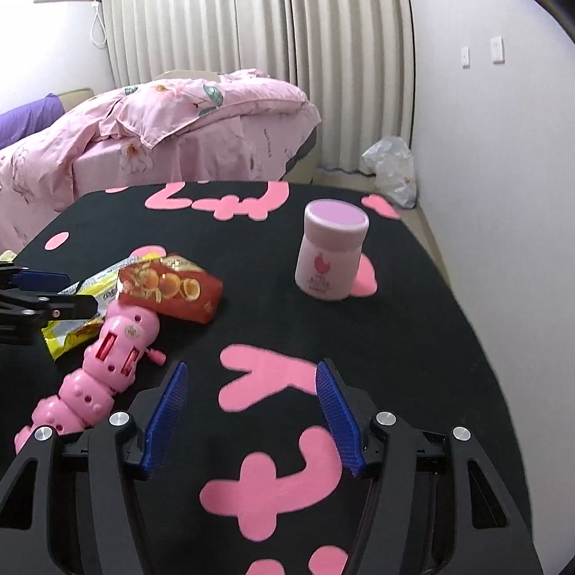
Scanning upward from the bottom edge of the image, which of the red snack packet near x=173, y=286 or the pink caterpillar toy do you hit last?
the red snack packet
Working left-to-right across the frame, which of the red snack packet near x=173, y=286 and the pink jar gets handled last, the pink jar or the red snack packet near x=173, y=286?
the pink jar
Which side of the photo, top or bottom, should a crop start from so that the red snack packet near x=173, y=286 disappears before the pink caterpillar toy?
top
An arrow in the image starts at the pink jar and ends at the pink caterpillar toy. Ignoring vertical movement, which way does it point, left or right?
left
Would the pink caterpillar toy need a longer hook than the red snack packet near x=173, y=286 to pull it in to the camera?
no
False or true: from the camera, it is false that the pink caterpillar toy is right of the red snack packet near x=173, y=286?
true
